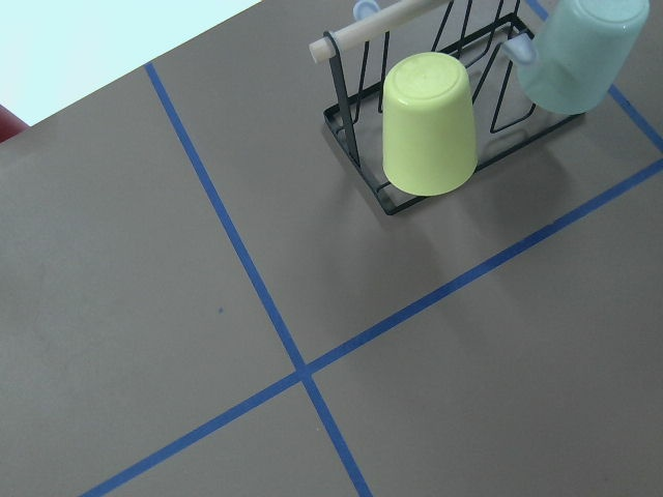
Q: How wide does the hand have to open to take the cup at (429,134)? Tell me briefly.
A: The span of the cup at (429,134) from edge to edge is 6 cm.
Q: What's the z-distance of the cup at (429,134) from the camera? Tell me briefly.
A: In this image, the depth of the cup at (429,134) is roughly 34 cm.
